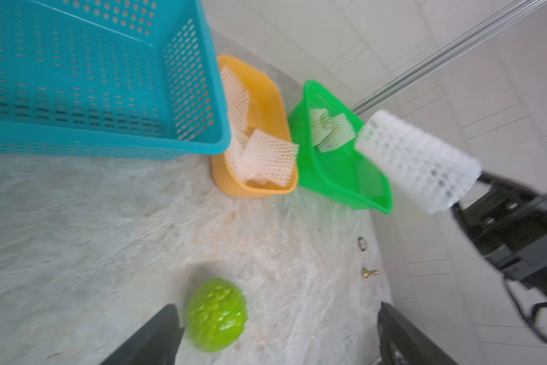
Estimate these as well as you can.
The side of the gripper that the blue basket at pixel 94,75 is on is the left.
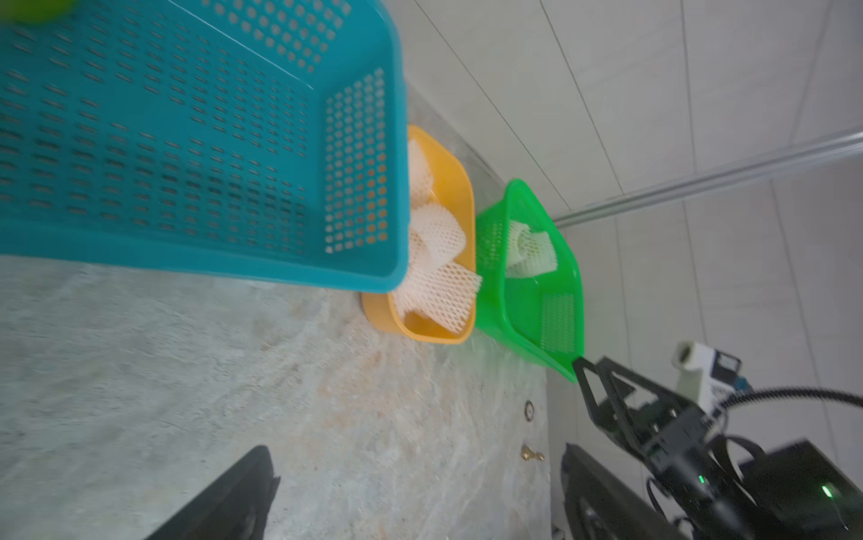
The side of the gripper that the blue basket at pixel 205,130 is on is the left.
